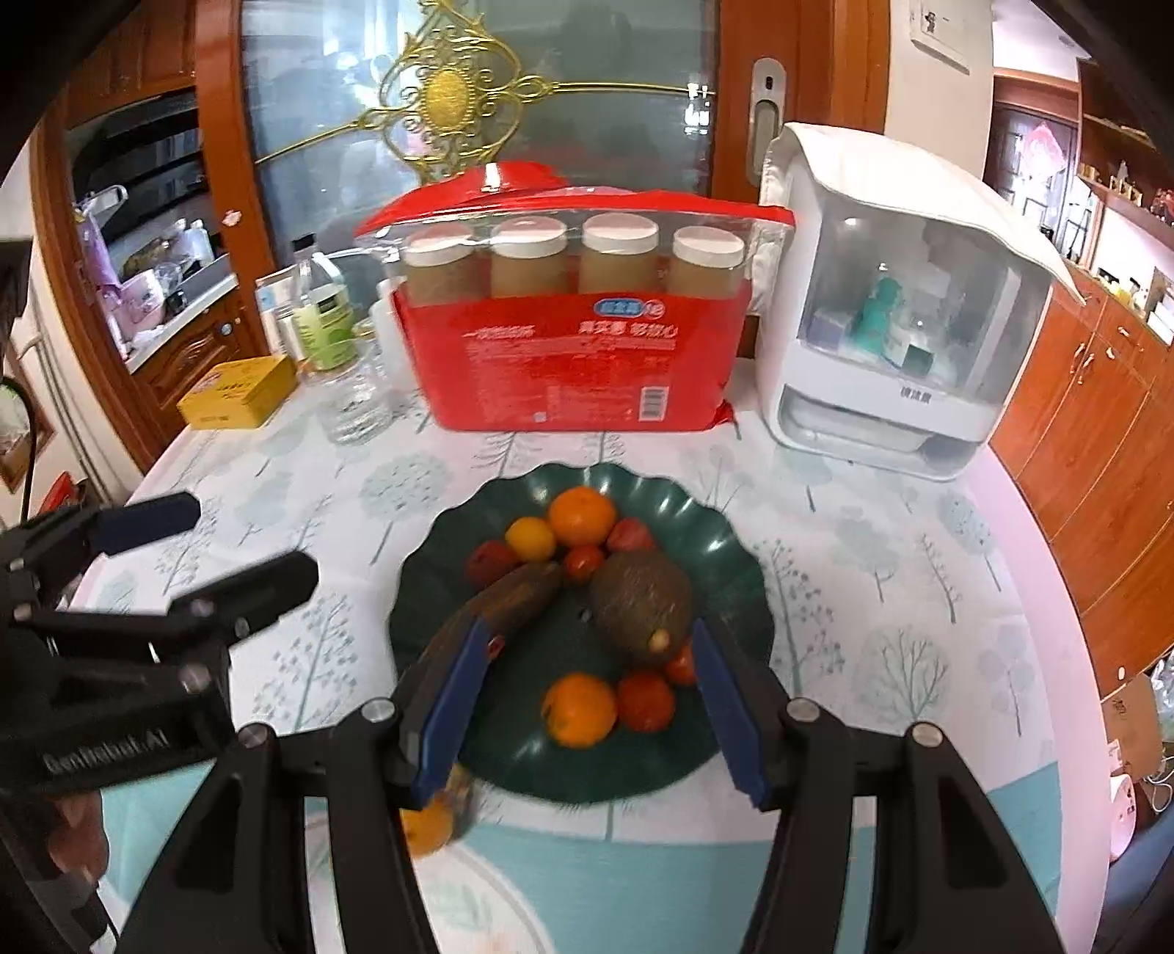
Input: Relative to the avocado seen at (642, 597), where is the green plate seen at (507, 750) along the camera's left/right, up/down and forward/back axes? Measure in m.
Output: left 0.073 m, down 0.088 m, back 0.008 m
Input: In terms of width, is the large orange seen at (580, 514) smaller than 0.02 m?
Output: no
Input: Relative to the green plate seen at (507, 750), how far left/right, up/down and forward/back is the large orange seen at (580, 514), using the camera's directions? Measure in m.
Output: right 0.040 m, up 0.130 m, forward 0.081 m
